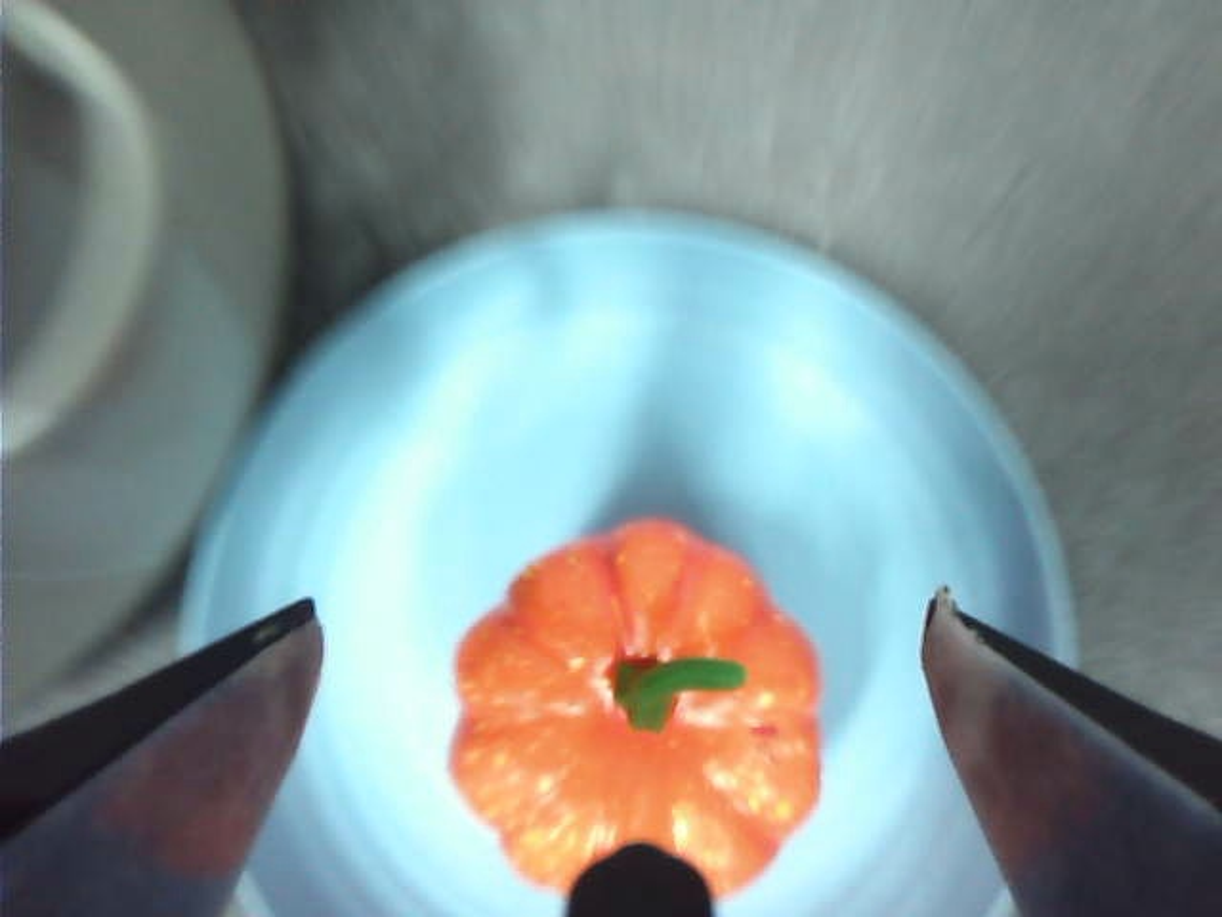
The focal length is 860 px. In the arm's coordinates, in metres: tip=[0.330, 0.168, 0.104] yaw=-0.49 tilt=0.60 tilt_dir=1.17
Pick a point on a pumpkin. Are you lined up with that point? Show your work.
Pumpkin: pixel (638, 686)
Spot straight below the gripper: (634, 628)
Error right in the picture: about 0.001 m
Error up in the picture: about -0.011 m
Picture right, in the arm's axes = (cos(yaw), sin(yaw)) = (cos(-0.49), sin(-0.49)) = (0.882, -0.471)
Picture up, in the arm's axes = (-sin(yaw), cos(yaw)) = (0.471, 0.882)
Move = error right * picture right + error up * picture up = 0.001 * (0.882, -0.471) + (-0.011) * (0.471, 0.882) = (-0.004, -0.010) m
New position = tip + move = (0.330, 0.168) + (-0.004, -0.010) = (0.326, 0.158) m
Length of the move = sqrt((-0.004)^2 + (-0.010)^2) = 0.011 m
Lined up (within 0.02 m)? 0.011 < 0.02, so yes
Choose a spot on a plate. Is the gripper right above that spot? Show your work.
Plate: pixel (566, 377)
Spot straight below the gripper: (634, 628)
Error right in the picture: about -0.021 m
Error up in the picture: about 0.067 m
Picture right, in the arm's axes = (cos(yaw), sin(yaw)) = (cos(-0.49), sin(-0.49)) = (0.882, -0.471)
Picture up, in the arm's axes = (-sin(yaw), cos(yaw)) = (0.471, 0.882)
Move = error right * picture right + error up * picture up = -0.021 * (0.882, -0.471) + 0.067 * (0.471, 0.882) = (0.013, 0.069) m
New position = tip + move = (0.330, 0.168) + (0.013, 0.069) = (0.343, 0.237) m
Length of the move = sqrt(0.013^2 + 0.069^2) = 0.070 m
Lined up (within 0.02 m)? 0.070 >= 0.02, so no
